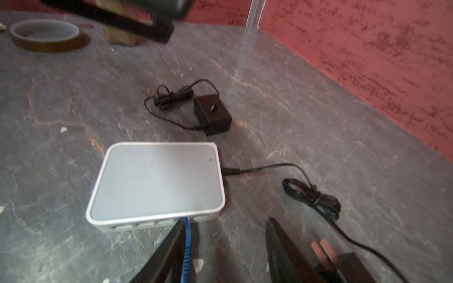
left or right of the gripper, the black power lead at (x=304, y=193)? Tell me briefly.
Answer:
Right, as far as I can tell.
Need to know: does aligning with the tape roll require a leftward move of the jaws? Write 1 for yes and 0 for no.
Answer:
1
Approach-axis distance from fingertips to the tape roll, please. [centimetres] Tell me briefly.
Answer:
Looks like 24.8 centimeters.
Would moving the gripper 4 centimeters in its pointing direction leave it still before the black power lead at (x=304, y=193)? Write 1 for yes and 0 for no.
Answer:
1
Tell me the up/down offset of the tape roll relative to the end effector's line of sight in the wrist image. [centimetres] Tell me briefly.
Answer:
11.1 centimeters up in the wrist view.
